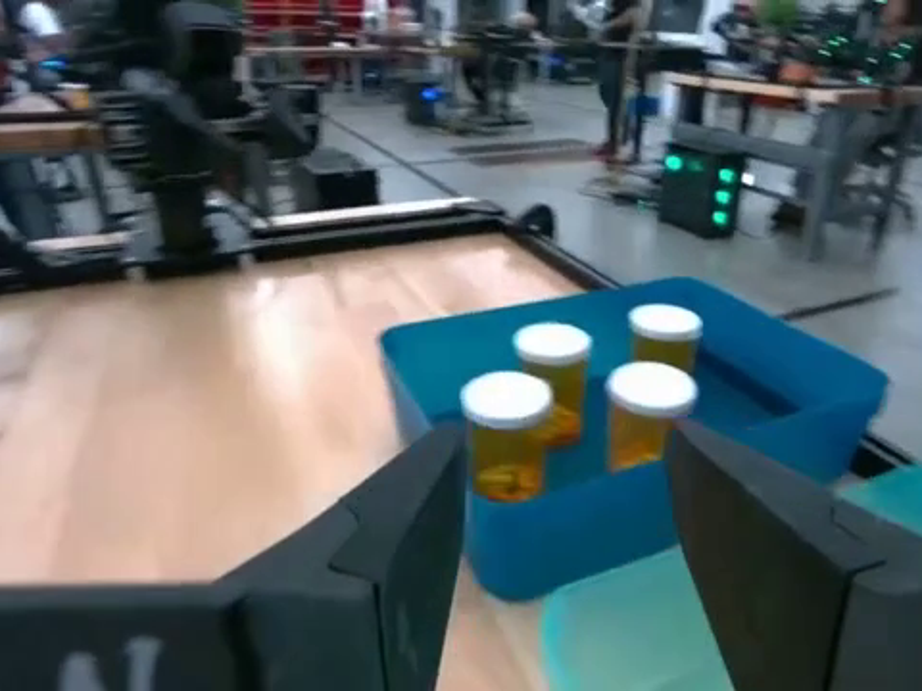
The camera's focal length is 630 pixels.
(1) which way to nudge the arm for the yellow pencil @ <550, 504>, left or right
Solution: I don't see a yellow pencil.
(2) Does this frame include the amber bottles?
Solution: Yes.
